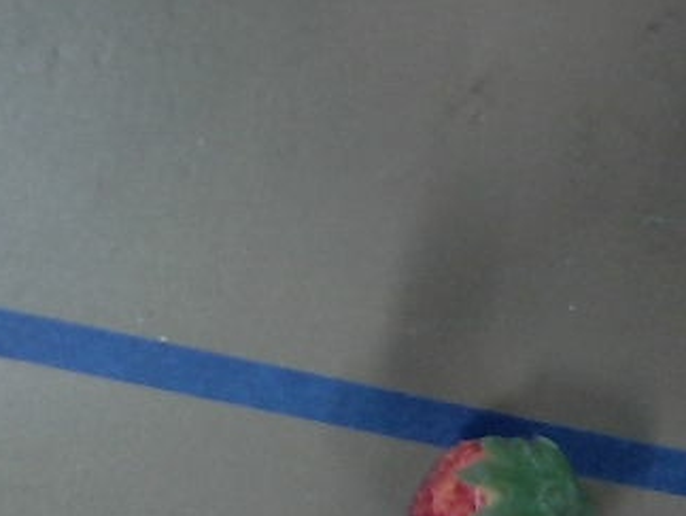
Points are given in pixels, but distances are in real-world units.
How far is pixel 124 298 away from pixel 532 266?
0.251 ft

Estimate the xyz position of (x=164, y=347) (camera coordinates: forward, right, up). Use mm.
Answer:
(192, -34, -17)

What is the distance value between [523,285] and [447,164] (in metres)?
0.027

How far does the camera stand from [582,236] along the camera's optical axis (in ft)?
0.587

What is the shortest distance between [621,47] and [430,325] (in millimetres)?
62

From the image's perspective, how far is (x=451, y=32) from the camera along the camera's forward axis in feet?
0.551

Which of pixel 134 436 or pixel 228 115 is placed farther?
pixel 134 436

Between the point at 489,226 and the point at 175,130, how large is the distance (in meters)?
0.059

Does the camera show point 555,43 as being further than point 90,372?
No

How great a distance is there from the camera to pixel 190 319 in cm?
18.9

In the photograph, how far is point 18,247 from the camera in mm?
186

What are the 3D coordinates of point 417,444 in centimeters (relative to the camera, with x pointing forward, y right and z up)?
(19.6, 1.5, -3.7)

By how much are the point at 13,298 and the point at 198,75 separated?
0.056 meters

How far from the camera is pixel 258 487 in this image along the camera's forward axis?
0.201m

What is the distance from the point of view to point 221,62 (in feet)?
0.564

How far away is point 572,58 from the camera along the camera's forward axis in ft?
0.552

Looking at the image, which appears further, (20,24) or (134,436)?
(134,436)

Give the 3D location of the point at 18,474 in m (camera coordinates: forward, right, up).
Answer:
(0.203, -0.065, -0.043)

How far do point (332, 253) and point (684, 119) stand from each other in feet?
0.222

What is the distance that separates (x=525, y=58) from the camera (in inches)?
6.64

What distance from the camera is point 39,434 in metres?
0.199
